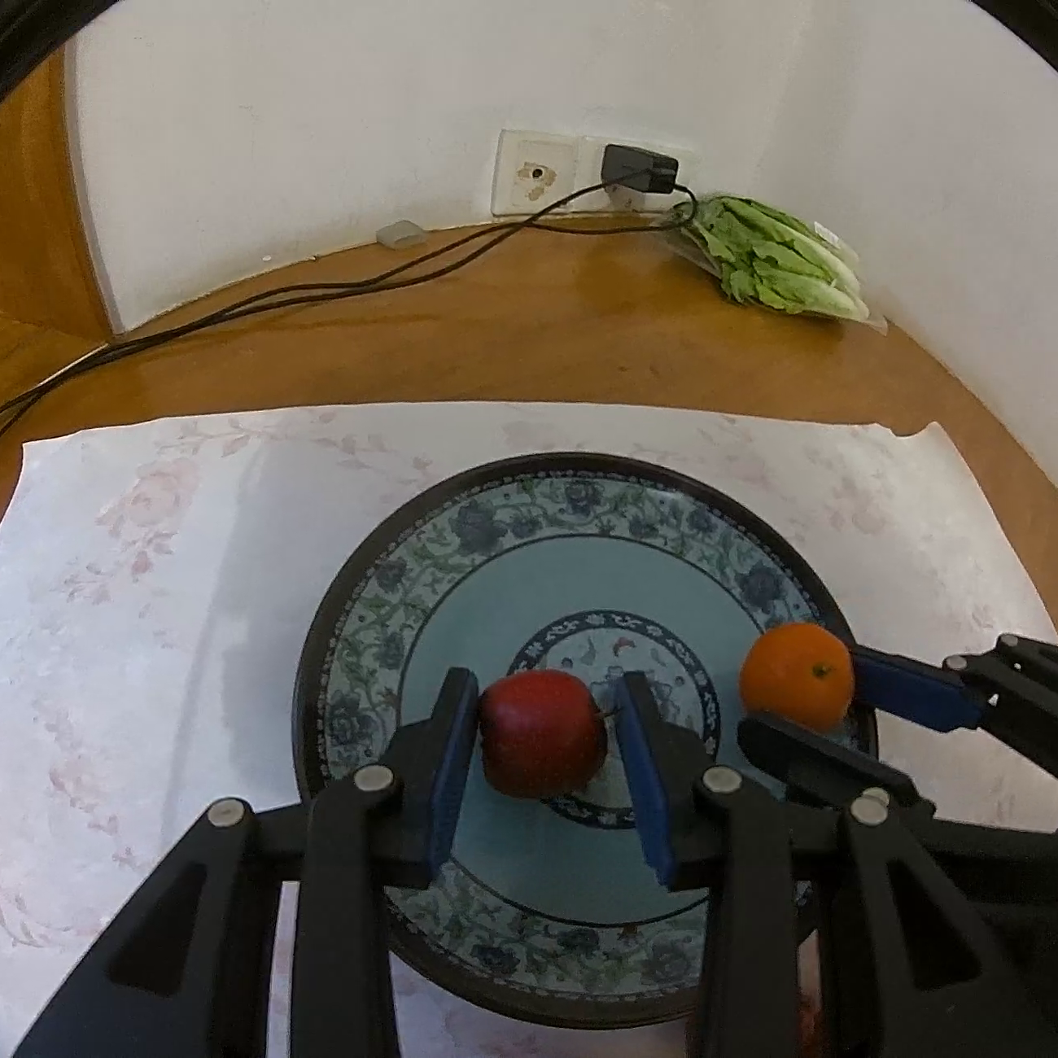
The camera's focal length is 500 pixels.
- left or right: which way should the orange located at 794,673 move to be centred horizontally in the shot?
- Left
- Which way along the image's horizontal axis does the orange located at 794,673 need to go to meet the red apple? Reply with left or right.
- Left
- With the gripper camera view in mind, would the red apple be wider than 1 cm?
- Yes
